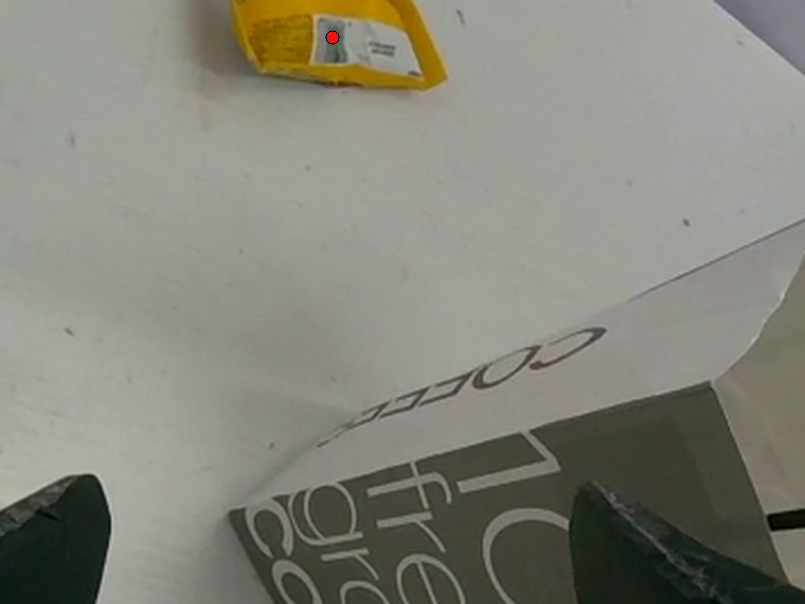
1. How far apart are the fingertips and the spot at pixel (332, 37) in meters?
Roughly 0.325 m
